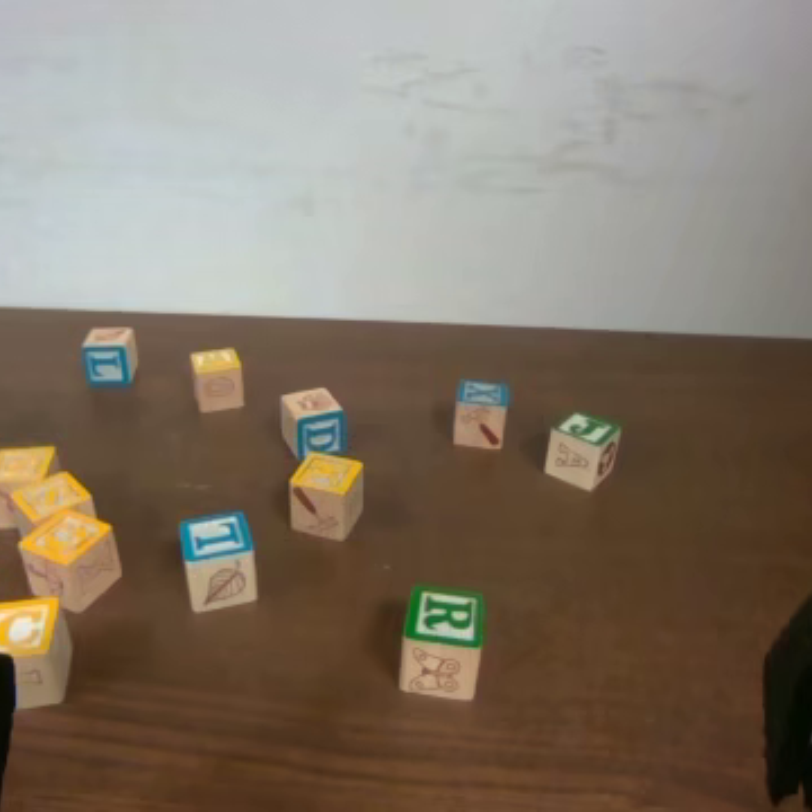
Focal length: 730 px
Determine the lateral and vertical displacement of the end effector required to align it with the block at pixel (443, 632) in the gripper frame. right 3.5 cm / down 12.8 cm
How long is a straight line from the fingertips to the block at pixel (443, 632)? roughly 20.0 cm
